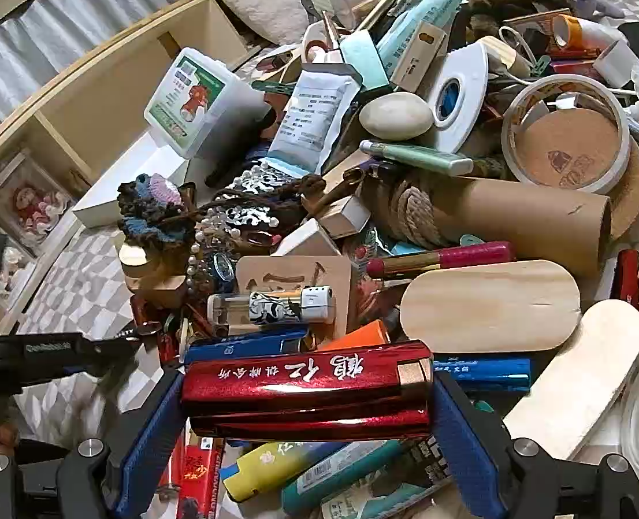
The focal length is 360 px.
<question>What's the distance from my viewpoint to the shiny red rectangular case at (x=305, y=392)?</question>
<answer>approx. 99 mm</answer>
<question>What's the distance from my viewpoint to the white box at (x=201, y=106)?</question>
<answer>approx. 286 mm</answer>
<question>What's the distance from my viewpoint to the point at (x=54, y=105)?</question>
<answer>approx. 605 mm</answer>
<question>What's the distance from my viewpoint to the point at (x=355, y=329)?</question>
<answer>approx. 191 mm</answer>
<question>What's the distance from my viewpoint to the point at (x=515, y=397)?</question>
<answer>approx. 129 mm</answer>
